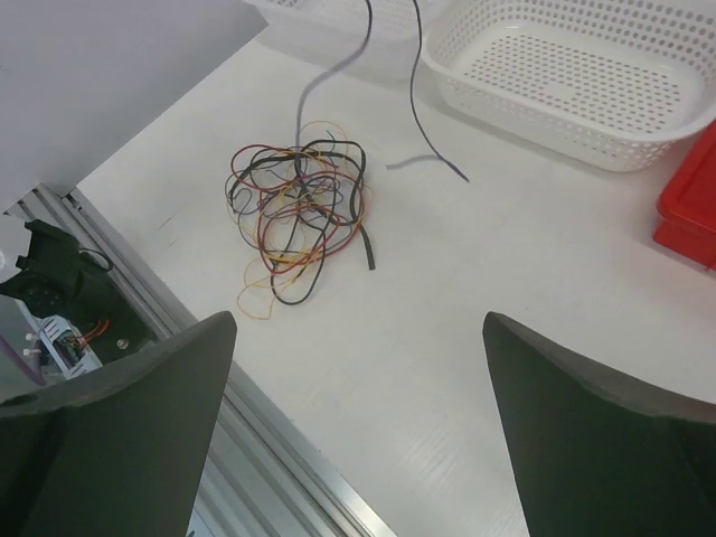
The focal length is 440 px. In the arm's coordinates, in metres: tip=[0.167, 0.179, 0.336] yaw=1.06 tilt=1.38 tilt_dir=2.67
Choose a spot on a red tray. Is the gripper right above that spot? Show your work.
Red tray: pixel (679, 209)
Spot straight below the gripper: (424, 446)
Error right in the picture ≈ 0.257 m
Error up in the picture ≈ 0.191 m
Picture right, in the arm's axes = (cos(yaw), sin(yaw)) = (cos(1.06), sin(1.06)) = (0.489, 0.872)
Picture up, in the arm's axes = (-sin(yaw), cos(yaw)) = (-0.872, 0.489)
Move = error right × picture right + error up × picture up = 0.257 × (0.489, 0.872) + 0.191 × (-0.872, 0.489) = (-0.041, 0.318) m
New position = tip + move = (0.167, 0.179) + (-0.041, 0.318) = (0.126, 0.497) m
Length of the move = √((-0.041)² + 0.318²) = 0.321 m
Lined up (within 0.02 m)? 0.321 ≥ 0.02, so no
